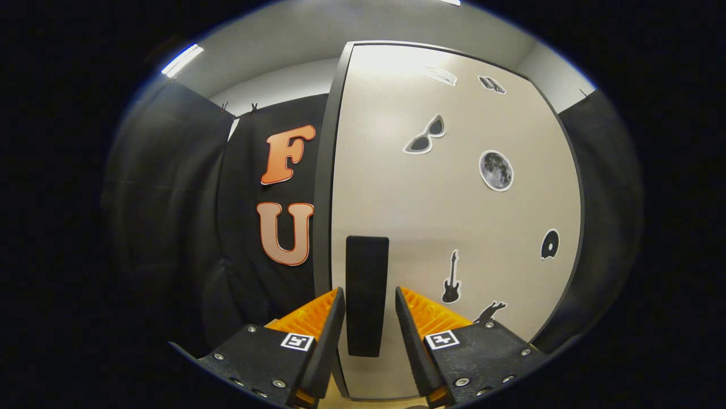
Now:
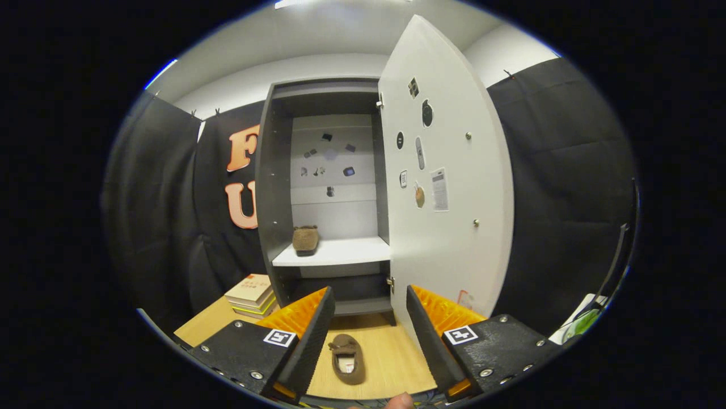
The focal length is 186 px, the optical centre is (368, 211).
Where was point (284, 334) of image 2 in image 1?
on the gripper
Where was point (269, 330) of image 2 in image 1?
on the gripper
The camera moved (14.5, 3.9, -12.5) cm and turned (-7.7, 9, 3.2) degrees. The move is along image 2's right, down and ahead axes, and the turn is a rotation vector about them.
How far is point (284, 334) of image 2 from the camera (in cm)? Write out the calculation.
Same point in image 1: it moves with the camera, so can't triangulate
Depth ≈ 5.9 cm
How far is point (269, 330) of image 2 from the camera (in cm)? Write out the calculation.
Same point in image 1: it moves with the camera, so can't triangulate
Depth ≈ 6.0 cm
